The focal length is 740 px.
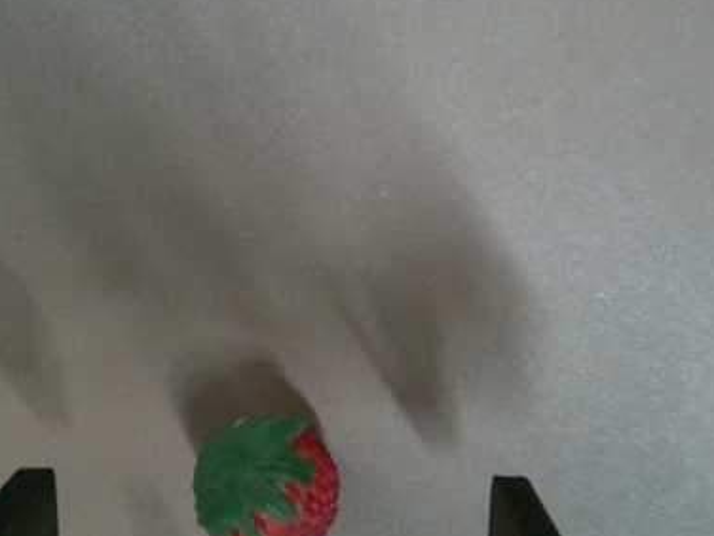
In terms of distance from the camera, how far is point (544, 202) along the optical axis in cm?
15.9

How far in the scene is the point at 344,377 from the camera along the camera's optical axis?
0.555ft

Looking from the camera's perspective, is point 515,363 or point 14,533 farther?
point 515,363

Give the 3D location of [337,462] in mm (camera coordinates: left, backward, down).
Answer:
(5, -174, 45)

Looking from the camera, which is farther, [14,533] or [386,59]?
[386,59]

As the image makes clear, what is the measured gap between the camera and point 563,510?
0.575 ft

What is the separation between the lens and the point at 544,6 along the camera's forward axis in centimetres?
14.9

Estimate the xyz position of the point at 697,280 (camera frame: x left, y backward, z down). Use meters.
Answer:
(-0.073, -0.162, 0.003)

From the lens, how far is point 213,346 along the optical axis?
0.553ft

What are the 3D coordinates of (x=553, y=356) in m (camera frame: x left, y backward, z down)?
(-0.043, -0.167, 0.019)

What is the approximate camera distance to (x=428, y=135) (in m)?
0.156

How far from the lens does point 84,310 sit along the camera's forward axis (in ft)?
0.549

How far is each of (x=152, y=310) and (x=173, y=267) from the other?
0.012 metres

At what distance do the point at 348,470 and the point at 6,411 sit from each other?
3.27 inches

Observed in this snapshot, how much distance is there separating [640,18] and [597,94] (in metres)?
0.017

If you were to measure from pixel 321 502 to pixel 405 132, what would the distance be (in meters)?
0.080

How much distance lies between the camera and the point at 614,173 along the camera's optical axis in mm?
157

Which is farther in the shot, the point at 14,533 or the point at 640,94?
the point at 640,94

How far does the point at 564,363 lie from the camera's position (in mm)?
167

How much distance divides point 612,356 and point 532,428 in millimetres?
24

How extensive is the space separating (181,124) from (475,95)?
0.207 feet
